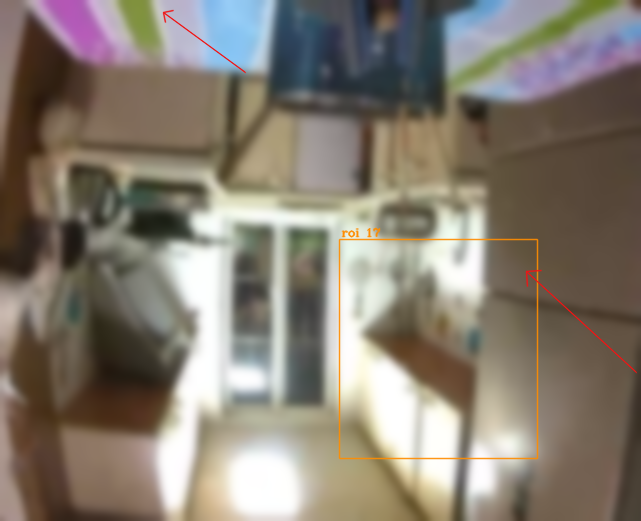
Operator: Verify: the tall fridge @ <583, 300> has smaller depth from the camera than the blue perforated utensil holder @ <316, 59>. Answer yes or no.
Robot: No.
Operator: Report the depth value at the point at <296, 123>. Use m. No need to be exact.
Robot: 3.1
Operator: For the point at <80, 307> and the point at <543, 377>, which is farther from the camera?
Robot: point at <80, 307>
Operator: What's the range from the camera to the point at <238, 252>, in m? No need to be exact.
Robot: 3.7
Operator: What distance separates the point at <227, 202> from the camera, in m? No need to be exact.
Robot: 3.2
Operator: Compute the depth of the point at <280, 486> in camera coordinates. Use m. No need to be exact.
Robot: 2.7
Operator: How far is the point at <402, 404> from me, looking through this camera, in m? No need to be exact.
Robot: 2.7
